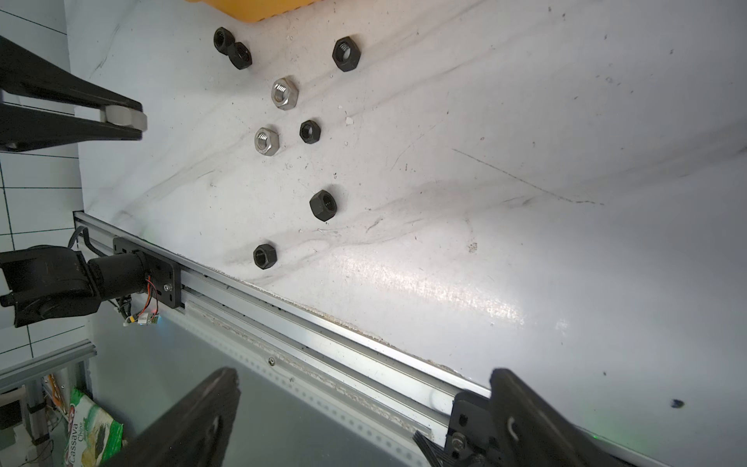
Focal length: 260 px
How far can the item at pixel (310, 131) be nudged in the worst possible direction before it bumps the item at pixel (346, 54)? 4.7 cm.
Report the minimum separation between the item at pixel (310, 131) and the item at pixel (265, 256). 11.5 cm.
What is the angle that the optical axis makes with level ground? 63 degrees.
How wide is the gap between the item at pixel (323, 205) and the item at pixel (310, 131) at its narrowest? 4.4 cm.
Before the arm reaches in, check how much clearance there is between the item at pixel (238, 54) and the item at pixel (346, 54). 11.0 cm.
